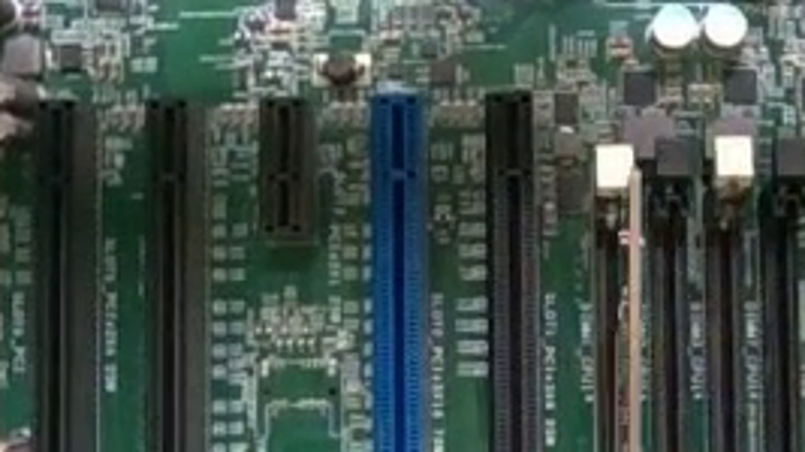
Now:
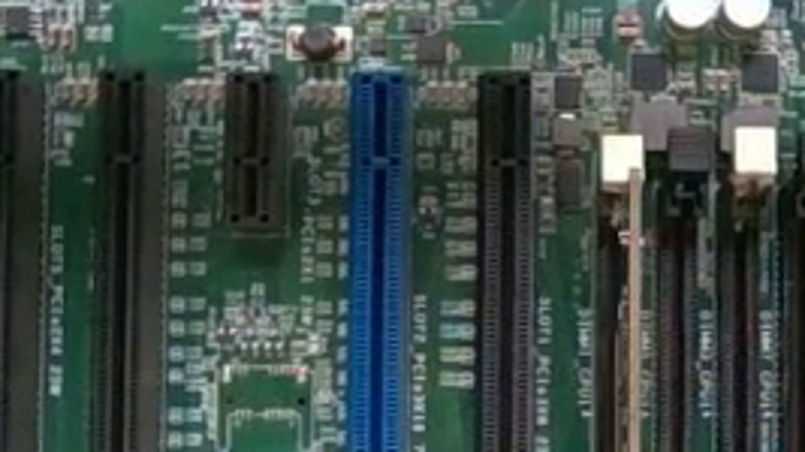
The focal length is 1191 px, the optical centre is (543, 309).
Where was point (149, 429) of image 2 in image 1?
[196, 419]
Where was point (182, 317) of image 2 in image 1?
[224, 319]
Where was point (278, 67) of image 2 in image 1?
[305, 92]
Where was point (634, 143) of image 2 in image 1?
[625, 152]
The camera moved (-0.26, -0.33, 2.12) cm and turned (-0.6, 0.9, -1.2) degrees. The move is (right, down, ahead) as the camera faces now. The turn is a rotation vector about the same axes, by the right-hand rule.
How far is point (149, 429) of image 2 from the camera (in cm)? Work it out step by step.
Match in image 1: (196, 419)
Lens distortion: small
Without the rotation = (196, 419) rotated by (0.6, -0.9, 1.2) degrees = (174, 399)
Parallax in y = 399 - 429 = -30 px
Pixels from centre = 399 - 309 = 90 px
Depth = (focal length * move down - pixels from centre * move ahead) / parallax = (1191 * (-0.33) - 90 * 2.12) / (-30) = (-393.03 - 190.8) / (-30) = -583.83 / (-30) = 19.5 cm
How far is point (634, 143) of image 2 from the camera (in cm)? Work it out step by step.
Match in image 1: (625, 152)
Lens distortion: small
Without the rotation = (625, 152) rotated by (0.6, -0.9, 1.2) degrees = (610, 141)
Parallax in x = 610 - 634 = -24 px
Pixels from centre = 610 - 543 = 67 px
Depth = (focal length * move right - pixels from centre * move ahead) / parallax = (1191 * (-0.26) - 67 * 2.12) / (-24) = (-309.66 - 142.04) / (-24) = -451.7 / (-24) = 18.8 cm
